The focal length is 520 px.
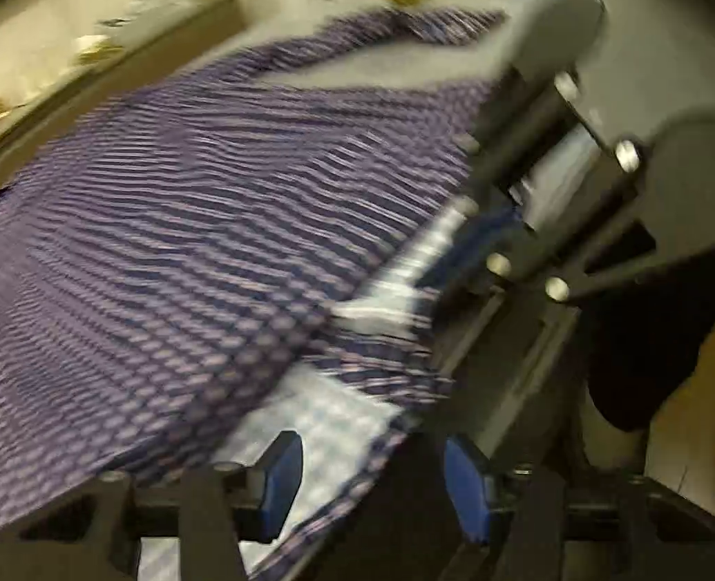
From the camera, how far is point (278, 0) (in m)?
1.709

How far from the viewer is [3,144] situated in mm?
1249

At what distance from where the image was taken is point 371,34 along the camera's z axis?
0.557 meters

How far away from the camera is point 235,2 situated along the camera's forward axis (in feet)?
5.429

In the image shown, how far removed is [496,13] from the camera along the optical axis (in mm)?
508

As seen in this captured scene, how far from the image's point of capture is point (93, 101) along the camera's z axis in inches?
55.33

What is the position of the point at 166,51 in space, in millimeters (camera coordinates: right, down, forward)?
(-647, -822, 1534)

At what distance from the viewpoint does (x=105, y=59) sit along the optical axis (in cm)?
149.4

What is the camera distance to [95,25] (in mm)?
1577

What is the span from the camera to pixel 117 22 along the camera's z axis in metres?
1.588
